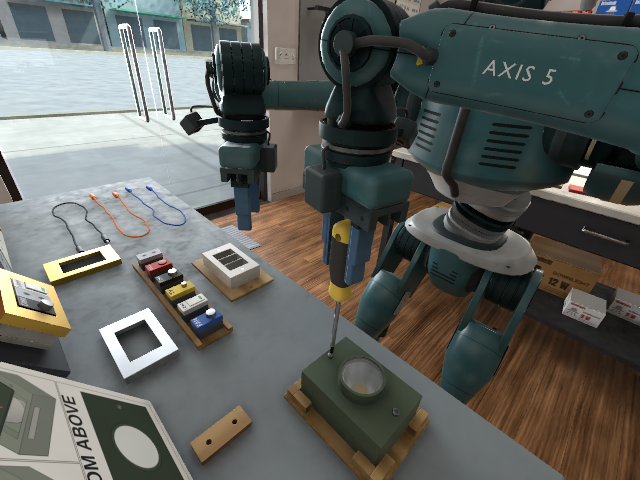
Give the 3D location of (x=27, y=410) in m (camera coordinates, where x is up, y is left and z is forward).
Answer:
(-0.141, 0.242, 0.257)

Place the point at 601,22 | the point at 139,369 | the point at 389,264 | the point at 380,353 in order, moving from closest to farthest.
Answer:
the point at 601,22 < the point at 139,369 < the point at 380,353 < the point at 389,264

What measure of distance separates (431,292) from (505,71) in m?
1.89

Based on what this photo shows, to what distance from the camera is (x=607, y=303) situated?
1524 millimetres

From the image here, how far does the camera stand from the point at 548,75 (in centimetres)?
18.0

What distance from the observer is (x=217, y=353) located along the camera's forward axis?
500mm

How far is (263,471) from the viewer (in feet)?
1.19

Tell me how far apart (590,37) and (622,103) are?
0.132 feet

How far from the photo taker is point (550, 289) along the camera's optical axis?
61.38 inches

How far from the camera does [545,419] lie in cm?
127.0

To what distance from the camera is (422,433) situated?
41.2cm

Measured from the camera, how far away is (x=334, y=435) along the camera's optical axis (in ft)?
1.30

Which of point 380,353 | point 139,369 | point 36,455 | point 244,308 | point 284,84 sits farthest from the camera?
point 284,84

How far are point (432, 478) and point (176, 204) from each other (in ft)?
3.01

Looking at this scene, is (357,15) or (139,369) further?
(139,369)

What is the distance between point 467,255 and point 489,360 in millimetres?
238

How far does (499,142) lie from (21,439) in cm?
62.4

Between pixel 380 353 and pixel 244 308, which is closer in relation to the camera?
pixel 380 353

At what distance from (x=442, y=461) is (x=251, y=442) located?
239 mm

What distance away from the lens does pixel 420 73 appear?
21.3 centimetres

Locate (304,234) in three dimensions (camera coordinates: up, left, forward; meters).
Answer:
(0.044, 0.123, 2.460)

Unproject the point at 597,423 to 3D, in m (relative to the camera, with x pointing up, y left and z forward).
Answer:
(-0.751, -1.136, 1.269)

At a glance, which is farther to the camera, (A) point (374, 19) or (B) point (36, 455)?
(B) point (36, 455)
